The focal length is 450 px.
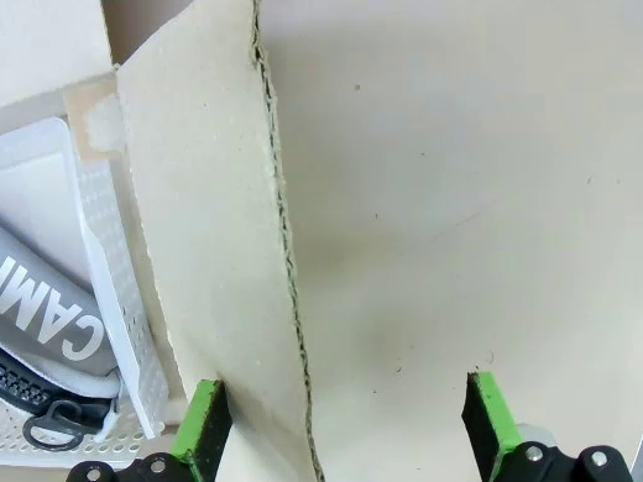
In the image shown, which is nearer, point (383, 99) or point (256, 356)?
point (256, 356)

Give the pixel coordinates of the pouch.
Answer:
(6, 288)

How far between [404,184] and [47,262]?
0.866ft

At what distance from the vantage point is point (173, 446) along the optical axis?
103 millimetres

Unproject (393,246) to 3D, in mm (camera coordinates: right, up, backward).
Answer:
(46, -3, -285)

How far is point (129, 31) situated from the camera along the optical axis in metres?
0.259

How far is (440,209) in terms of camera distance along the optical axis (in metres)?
0.278

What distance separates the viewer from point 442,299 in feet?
0.958

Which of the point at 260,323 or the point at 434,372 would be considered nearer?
the point at 260,323

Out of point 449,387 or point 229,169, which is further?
point 449,387

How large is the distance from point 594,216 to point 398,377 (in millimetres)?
180

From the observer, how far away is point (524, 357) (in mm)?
301

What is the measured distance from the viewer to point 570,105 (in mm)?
260

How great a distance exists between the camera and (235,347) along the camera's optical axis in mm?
130

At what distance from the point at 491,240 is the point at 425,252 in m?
0.045

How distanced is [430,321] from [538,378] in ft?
0.339

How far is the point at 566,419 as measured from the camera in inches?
12.32

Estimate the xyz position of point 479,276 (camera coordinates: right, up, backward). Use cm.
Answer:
(10.5, -2.3, -28.7)
